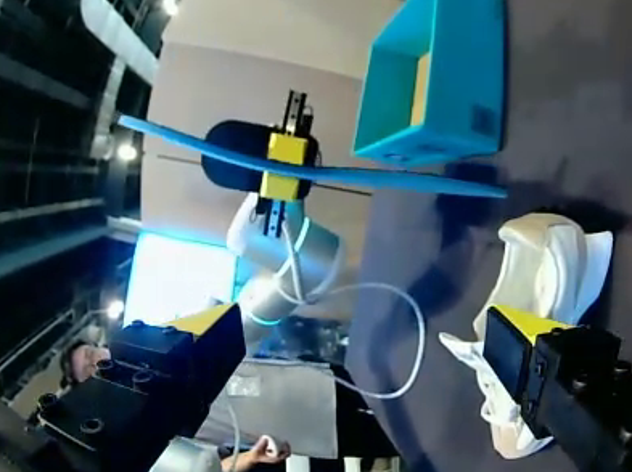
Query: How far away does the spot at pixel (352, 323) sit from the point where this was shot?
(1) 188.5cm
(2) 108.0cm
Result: 2
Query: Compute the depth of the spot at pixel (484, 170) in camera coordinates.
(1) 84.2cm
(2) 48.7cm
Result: 2
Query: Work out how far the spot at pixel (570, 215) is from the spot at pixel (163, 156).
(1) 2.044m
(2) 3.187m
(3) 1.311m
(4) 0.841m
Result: 1
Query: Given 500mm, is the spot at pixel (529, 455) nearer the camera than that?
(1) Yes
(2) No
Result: 1
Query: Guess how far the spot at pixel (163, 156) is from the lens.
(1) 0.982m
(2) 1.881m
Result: 2
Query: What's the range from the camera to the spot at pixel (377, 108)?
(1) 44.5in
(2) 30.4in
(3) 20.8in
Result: 2
